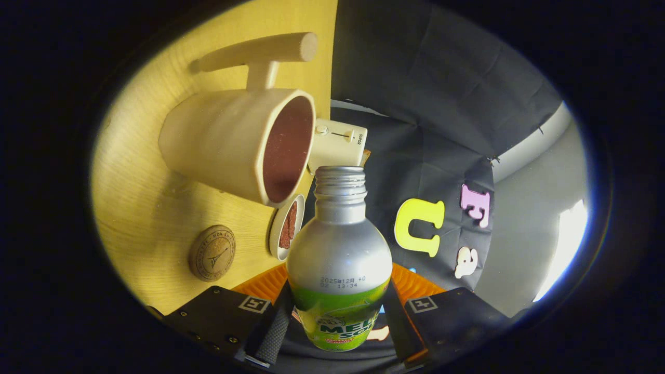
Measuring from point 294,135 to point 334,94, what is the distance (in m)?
0.89

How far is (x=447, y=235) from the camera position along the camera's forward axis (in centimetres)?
75.0

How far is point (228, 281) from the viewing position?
19.4 cm

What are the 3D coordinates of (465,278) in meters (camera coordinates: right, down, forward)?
(0.783, 0.591, 0.686)

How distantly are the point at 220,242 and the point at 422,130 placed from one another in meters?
1.18

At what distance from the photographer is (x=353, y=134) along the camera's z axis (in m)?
0.44

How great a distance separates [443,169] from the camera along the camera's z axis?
0.87 meters

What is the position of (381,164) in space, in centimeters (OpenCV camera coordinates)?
(22.4, -17.0, 82.6)

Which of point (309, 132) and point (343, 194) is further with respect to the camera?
point (309, 132)

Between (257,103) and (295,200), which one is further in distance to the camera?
(295,200)

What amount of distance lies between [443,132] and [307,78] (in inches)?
37.98

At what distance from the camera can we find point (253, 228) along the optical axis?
0.898ft

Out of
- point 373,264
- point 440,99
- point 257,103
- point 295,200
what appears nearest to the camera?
point 257,103

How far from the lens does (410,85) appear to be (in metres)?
0.65

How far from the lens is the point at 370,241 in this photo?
0.09 metres

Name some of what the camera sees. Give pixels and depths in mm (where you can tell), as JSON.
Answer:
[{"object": "small dish", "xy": [284, 227]}, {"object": "wooden table", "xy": [156, 208]}, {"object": "cup", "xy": [228, 141], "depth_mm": 59}, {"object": "cork coaster", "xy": [212, 253], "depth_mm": 155}, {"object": "bottle", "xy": [338, 244], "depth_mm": 84}]

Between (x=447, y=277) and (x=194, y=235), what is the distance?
105.0 centimetres

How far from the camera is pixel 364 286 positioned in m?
0.08
